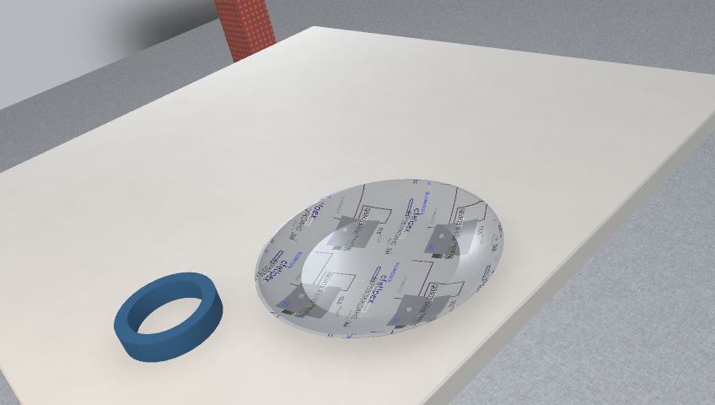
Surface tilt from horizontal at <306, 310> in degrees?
20°

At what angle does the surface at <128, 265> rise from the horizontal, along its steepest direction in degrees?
0°

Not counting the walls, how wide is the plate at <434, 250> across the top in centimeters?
24.7 cm

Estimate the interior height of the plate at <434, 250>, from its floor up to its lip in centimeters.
1.9 cm

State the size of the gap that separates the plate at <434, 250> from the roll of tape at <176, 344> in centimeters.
4.0 cm

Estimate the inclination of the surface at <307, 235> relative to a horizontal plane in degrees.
20°

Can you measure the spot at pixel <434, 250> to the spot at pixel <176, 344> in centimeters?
26.7 cm

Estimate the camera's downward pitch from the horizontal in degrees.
32°

